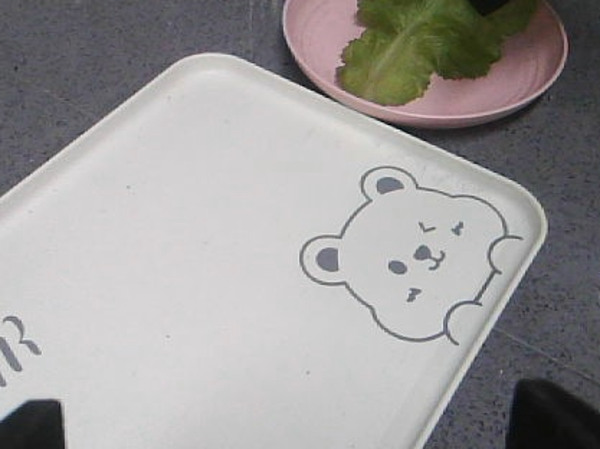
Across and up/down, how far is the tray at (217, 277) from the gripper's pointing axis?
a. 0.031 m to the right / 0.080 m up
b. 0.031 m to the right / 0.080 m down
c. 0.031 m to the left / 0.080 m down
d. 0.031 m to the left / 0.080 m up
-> c. 0.031 m to the left / 0.080 m down
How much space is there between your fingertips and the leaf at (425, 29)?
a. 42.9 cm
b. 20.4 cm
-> a. 42.9 cm
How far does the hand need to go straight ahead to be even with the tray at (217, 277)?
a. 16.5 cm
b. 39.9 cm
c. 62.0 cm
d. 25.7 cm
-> d. 25.7 cm
